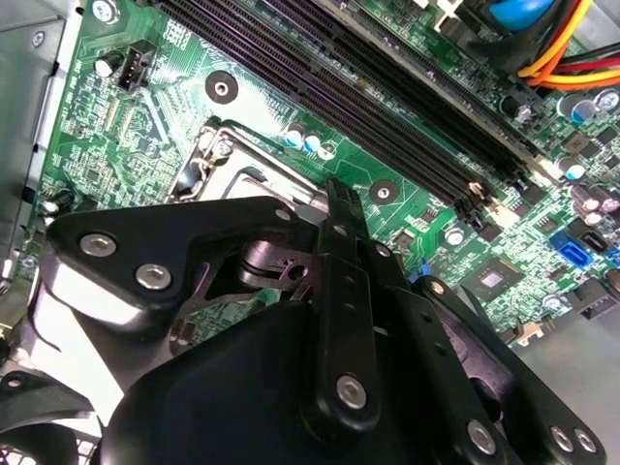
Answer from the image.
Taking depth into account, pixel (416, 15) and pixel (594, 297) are 147mm apart.
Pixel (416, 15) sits 121mm from the camera.
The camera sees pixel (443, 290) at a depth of 122mm.
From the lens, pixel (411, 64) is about 104mm away.
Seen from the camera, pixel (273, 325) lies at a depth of 80mm.
